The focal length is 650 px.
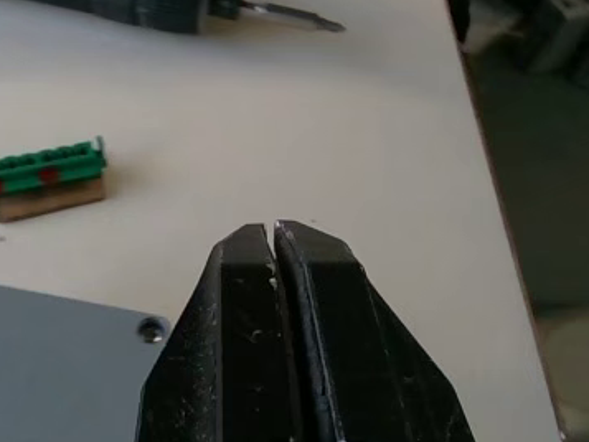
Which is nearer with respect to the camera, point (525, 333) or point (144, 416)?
point (144, 416)

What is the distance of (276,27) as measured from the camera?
0.332m

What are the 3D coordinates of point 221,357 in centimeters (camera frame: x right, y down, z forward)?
(-0.7, 1.3, 6.5)

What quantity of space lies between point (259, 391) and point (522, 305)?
232mm

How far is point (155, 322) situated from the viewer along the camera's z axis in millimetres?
172

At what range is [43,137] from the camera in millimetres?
264

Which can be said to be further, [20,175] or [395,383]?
[20,175]

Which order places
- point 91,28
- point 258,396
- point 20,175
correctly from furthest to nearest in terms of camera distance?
point 91,28
point 20,175
point 258,396

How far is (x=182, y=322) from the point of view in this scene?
0.239 feet

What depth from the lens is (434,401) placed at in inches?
2.65

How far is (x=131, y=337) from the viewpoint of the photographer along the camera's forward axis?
0.167 m

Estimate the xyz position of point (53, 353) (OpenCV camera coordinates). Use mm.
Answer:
(-61, 34, 159)

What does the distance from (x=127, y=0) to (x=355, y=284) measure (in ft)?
0.836

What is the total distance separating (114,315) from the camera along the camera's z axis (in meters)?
0.169

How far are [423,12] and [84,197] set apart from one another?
0.219 m

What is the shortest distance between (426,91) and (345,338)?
0.280 metres

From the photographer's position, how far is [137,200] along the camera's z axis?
0.839 feet

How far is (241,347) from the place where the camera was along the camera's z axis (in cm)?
6.6

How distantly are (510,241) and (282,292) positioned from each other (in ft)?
0.780

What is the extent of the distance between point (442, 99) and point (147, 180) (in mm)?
155

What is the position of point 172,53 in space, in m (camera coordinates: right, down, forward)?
(-0.059, -0.081, 0.308)

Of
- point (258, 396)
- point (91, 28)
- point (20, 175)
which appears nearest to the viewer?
point (258, 396)
